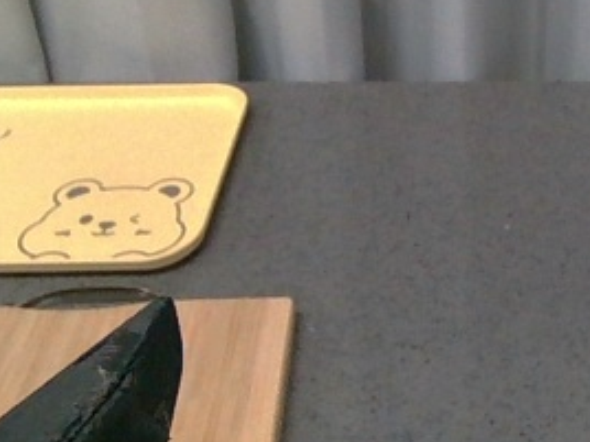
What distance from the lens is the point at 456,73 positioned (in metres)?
0.752

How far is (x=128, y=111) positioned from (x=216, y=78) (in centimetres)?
8.1

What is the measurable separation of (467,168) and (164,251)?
0.220 metres

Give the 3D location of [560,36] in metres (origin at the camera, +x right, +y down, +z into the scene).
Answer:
(0.231, -0.161, 0.735)

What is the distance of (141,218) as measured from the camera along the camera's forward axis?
2.013ft

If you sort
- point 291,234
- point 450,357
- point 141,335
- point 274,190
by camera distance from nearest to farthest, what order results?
1. point 141,335
2. point 450,357
3. point 291,234
4. point 274,190

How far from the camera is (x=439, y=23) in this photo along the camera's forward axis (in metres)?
0.736

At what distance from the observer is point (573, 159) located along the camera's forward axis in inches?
24.72

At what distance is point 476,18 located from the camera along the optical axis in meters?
0.721

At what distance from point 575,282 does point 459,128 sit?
202 mm

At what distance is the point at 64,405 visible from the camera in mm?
86

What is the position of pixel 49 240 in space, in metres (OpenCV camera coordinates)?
(-0.156, 0.011, 0.608)

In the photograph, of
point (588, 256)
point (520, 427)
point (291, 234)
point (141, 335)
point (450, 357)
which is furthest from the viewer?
point (291, 234)

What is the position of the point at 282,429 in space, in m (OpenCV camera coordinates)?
(-0.004, 0.103, 0.457)

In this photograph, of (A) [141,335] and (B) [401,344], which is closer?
(A) [141,335]

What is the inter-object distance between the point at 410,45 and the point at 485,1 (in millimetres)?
81

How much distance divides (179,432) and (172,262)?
5.89 inches

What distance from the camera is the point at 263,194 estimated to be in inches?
24.95

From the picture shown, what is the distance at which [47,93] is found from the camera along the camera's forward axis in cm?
76.8

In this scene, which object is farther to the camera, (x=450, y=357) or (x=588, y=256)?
(x=588, y=256)

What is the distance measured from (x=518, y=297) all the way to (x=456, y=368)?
0.068 m

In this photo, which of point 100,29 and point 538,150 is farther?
point 100,29

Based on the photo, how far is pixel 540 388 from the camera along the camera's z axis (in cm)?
45.6
